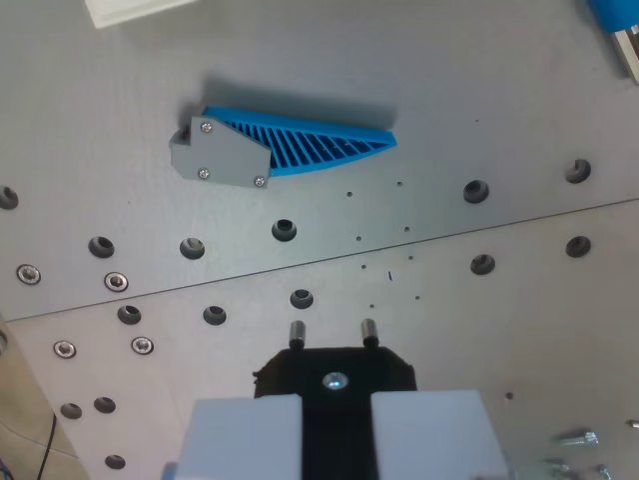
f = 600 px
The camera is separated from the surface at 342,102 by 0.405 meters.
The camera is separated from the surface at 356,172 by 0.428 meters.
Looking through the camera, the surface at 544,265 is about 0.468 meters away.
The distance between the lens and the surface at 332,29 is 0.384 meters.
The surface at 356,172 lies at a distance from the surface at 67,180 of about 0.203 meters.
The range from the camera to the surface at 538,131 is 0.419 meters.
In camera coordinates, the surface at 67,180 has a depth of 0.426 meters.
